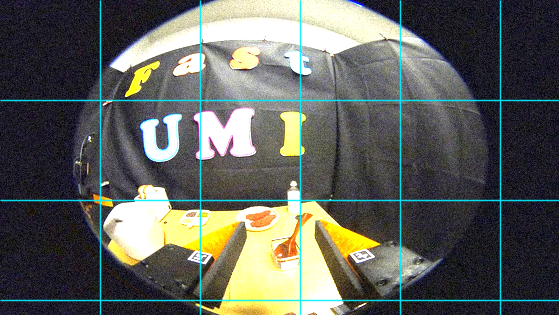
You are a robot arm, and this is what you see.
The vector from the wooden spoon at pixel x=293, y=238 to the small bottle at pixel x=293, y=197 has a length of 0.314m.
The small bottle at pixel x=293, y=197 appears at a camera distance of 0.655m.
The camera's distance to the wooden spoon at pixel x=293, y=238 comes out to 0.346m.
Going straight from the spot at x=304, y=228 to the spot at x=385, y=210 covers 0.554m.
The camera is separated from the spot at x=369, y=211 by 0.738m.
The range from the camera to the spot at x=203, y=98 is 0.672m.
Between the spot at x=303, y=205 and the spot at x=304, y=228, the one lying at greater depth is the spot at x=303, y=205.
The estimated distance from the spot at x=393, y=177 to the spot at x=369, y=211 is 0.305m.
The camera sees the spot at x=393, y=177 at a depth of 0.613m.
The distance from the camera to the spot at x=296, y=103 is 0.883m.
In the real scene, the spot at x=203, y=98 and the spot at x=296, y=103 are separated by 0.610m, point to point.
